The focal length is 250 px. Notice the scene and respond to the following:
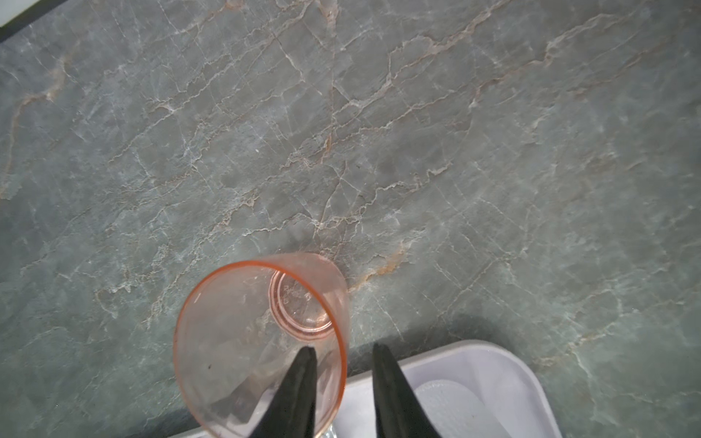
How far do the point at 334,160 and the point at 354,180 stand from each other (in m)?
0.02

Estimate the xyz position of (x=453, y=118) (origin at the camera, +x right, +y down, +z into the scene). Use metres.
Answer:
(0.071, -0.059, 0.157)

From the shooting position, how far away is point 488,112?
15.3 cm

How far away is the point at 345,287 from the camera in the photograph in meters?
0.17

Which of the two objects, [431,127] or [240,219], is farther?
[240,219]

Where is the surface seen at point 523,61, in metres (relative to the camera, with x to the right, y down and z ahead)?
(0.110, -0.089, 0.150)

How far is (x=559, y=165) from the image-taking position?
0.15 metres

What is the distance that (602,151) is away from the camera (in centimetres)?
14.4

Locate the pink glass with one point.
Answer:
(261, 333)

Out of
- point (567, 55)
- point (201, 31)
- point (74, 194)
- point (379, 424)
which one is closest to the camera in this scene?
point (379, 424)

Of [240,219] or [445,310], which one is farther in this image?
[240,219]

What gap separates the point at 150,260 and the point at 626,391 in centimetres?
32.9

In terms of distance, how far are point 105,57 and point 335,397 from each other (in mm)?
283

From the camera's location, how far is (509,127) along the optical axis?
0.497 ft

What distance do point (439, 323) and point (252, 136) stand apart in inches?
6.97

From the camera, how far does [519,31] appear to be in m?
0.15

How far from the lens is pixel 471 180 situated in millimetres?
156

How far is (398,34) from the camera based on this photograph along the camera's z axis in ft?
0.53
